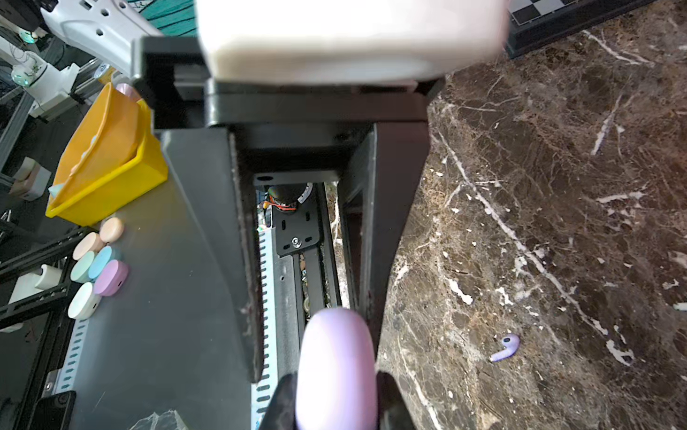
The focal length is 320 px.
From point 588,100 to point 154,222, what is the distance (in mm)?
709

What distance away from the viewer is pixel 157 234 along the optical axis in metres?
0.577

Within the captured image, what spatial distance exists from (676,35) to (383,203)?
519 mm

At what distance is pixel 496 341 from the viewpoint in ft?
1.071

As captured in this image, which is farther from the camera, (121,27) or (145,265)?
(145,265)

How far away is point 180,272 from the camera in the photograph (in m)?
0.515

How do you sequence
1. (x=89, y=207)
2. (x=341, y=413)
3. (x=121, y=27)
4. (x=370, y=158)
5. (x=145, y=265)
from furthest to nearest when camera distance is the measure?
(x=89, y=207)
(x=145, y=265)
(x=121, y=27)
(x=370, y=158)
(x=341, y=413)

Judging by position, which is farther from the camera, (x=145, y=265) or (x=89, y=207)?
(x=89, y=207)

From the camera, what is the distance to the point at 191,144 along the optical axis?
0.094 m

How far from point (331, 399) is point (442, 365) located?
30.2cm

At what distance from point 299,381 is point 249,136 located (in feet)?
0.238

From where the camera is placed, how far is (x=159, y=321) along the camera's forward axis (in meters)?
0.488

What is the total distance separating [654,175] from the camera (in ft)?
1.113

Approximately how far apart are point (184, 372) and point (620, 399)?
48.6 cm

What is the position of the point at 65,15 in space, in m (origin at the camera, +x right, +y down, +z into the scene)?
(-0.252, -0.169, 0.274)

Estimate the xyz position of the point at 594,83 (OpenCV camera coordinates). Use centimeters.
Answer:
(31.3, -15.4, 40.4)

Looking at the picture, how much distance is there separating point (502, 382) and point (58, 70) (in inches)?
56.56

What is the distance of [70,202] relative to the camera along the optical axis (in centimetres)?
59.4

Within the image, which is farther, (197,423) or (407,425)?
(197,423)

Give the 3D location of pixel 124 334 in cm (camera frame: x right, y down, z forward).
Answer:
(-35.8, 18.2, 50.4)

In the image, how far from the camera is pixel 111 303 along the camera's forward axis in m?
0.545

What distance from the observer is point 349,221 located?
150 mm

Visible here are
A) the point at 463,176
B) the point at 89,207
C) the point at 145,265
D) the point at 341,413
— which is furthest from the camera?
the point at 89,207
